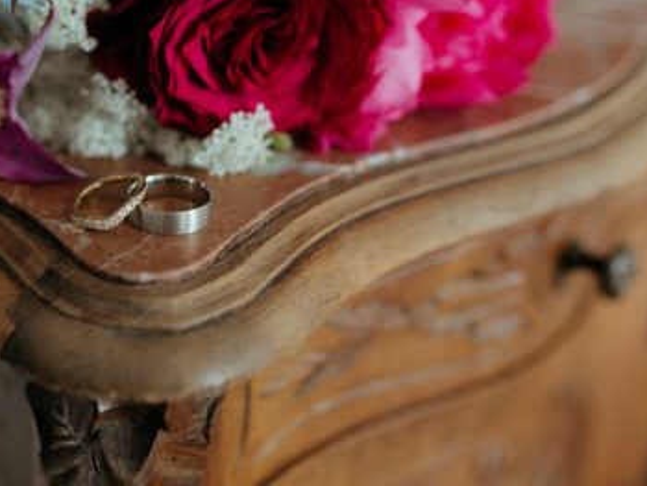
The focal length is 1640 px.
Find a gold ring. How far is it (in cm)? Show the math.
Location: (119, 213)
Edge pixels: (74, 222), (146, 183)
Size in the image = √((146 - 74)² + (222 - 183)²) = 82 px
Physical size ≈ 2.2 cm
Depth = focal length · physical size / size in the image = 1640 · 2.2 / 82 = 44.0 cm
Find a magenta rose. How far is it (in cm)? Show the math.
Location: (257, 41)
Edge pixels: (95, 15), (416, 71)
Size in the image = √((416 - 95)² + (71 - 15)²) = 326 px
Physical size ≈ 8.9 cm
Depth = focal length · physical size / size in the image = 1640 · 8.9 / 326 = 44.8 cm
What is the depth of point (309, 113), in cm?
46.7
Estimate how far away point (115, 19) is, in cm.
45.6
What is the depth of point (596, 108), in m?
0.519
